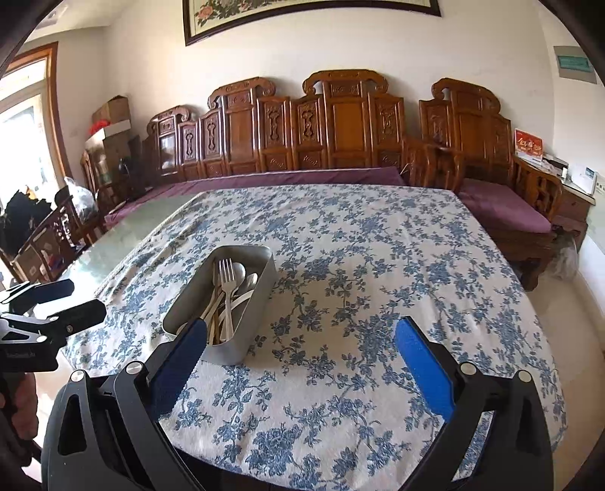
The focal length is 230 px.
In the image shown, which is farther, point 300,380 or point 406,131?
point 406,131

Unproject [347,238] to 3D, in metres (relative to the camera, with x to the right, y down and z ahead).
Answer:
(0.099, -0.036, 0.494)

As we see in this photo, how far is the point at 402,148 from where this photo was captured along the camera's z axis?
3.849 feet

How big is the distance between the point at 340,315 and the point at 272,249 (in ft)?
0.726

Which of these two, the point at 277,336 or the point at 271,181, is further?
the point at 271,181

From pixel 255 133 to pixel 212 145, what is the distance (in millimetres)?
356

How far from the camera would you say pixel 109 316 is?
13.82 inches

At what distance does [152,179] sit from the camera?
167.7 centimetres

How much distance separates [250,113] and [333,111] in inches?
21.21

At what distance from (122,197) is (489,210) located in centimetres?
238.3

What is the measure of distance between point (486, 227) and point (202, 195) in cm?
115.6

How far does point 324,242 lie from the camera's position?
0.492m

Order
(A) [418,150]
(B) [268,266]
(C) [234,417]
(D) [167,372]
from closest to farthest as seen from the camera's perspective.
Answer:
1. (D) [167,372]
2. (C) [234,417]
3. (B) [268,266]
4. (A) [418,150]

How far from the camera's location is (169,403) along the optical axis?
0.206 feet

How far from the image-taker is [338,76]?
3.541 feet

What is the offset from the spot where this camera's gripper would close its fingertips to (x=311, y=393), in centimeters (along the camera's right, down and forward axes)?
(1.0, 12.6, 11.0)

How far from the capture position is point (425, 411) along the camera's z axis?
19.4cm

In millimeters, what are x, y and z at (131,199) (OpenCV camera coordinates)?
(-1367, -448, 1476)

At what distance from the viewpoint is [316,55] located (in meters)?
1.047

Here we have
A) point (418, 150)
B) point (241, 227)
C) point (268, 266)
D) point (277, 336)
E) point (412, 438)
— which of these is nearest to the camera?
point (412, 438)

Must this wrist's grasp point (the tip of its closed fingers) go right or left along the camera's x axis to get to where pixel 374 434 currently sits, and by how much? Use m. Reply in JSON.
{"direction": "right", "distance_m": 0.078}

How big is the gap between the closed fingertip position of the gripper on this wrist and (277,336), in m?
0.204

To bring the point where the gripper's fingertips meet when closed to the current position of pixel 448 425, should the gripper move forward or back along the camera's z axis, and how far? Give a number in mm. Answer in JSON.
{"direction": "back", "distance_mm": 87}

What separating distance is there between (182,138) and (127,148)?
636mm

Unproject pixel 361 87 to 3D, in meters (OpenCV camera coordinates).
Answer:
(0.355, -0.993, 1.084)

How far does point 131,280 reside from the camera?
0.451 m

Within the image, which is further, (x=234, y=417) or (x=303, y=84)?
(x=303, y=84)
